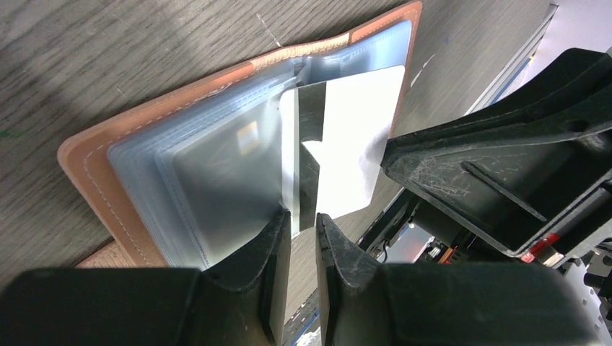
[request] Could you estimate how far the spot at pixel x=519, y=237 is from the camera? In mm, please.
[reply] 150 millimeters.
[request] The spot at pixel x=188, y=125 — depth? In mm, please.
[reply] 86 millimeters.
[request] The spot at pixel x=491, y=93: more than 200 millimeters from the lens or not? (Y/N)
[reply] Y.
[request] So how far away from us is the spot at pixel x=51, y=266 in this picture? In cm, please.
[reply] 8.8 centimeters.
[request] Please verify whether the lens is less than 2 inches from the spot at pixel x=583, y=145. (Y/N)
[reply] N.
